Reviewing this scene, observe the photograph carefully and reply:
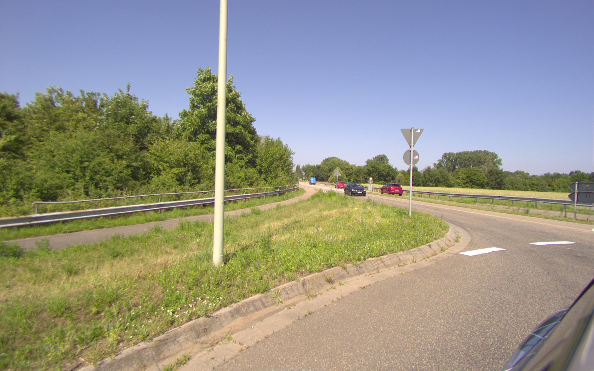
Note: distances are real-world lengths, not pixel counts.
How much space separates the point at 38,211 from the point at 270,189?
17.9 meters

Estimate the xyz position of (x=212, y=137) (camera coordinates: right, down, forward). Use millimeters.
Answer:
(-7518, -3997, 28492)

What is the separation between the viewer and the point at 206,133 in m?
32.2

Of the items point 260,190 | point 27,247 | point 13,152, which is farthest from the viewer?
point 260,190

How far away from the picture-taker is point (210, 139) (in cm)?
2740

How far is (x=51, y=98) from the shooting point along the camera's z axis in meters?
18.0

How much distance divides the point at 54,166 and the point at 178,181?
254 inches

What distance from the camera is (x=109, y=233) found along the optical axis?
9902 millimetres

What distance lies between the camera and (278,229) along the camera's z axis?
10507 millimetres

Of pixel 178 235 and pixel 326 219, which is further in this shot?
pixel 326 219

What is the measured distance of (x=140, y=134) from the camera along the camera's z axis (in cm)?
1975

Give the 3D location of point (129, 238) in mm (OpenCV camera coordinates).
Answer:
(-4669, 1557, 8781)

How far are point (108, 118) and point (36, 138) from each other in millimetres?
3856

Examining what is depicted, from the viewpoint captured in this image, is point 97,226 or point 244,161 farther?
point 244,161

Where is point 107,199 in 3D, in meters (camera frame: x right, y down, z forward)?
(-8.14, 0.75, 13.48)

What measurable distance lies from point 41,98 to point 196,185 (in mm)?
8795

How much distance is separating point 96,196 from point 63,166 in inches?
80.7

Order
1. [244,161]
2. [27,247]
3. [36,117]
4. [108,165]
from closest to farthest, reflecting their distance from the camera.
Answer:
[27,247] < [108,165] < [36,117] < [244,161]

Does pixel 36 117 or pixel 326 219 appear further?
pixel 36 117

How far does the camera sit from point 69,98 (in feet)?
60.5

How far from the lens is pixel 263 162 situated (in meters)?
31.1

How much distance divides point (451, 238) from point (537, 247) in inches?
74.2

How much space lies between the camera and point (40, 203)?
10444 mm
